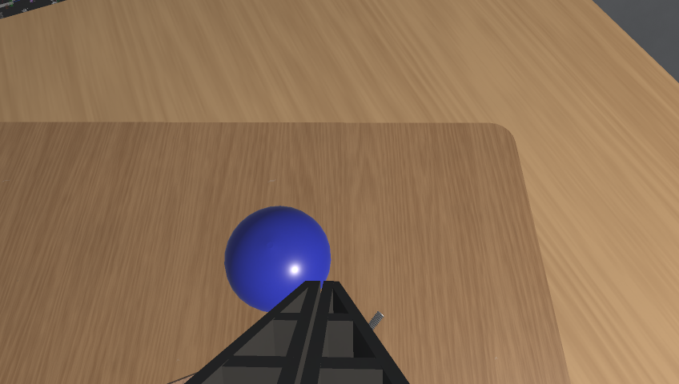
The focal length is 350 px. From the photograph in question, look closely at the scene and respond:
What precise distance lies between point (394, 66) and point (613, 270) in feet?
0.677

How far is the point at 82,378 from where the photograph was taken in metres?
0.193

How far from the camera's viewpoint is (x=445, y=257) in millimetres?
222

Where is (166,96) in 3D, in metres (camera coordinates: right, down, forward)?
(-0.132, -0.073, 0.268)

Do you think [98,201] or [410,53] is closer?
[98,201]

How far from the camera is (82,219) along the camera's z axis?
229 mm

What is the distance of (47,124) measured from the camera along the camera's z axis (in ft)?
0.841

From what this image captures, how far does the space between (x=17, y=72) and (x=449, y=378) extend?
0.378 meters

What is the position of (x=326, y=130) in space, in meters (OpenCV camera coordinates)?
(-0.010, -0.045, 0.257)

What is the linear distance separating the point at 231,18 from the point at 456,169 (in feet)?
0.735

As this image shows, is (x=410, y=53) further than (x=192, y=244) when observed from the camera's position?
Yes

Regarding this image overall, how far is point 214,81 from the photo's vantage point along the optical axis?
27.4 centimetres

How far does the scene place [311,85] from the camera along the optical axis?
273 millimetres

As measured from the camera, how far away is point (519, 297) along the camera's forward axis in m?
0.213

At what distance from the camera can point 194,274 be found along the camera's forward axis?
21.6 cm

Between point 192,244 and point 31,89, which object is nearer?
point 192,244

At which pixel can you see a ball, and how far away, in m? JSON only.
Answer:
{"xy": [275, 255], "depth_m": 0.164}

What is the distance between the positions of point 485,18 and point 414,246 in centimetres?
21.6
